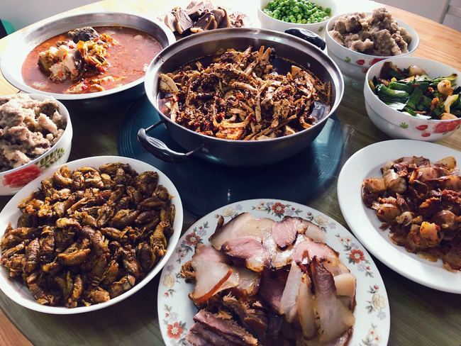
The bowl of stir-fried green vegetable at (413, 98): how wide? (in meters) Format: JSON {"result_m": 0.158}
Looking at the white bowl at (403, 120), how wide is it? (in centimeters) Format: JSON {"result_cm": 15.8}
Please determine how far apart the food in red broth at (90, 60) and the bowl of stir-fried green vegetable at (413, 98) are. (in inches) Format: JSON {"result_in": 21.6}
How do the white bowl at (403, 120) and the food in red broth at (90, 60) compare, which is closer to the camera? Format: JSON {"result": "white bowl"}
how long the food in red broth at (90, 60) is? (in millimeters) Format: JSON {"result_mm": 255}
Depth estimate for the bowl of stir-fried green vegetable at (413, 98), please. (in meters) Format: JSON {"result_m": 0.795}
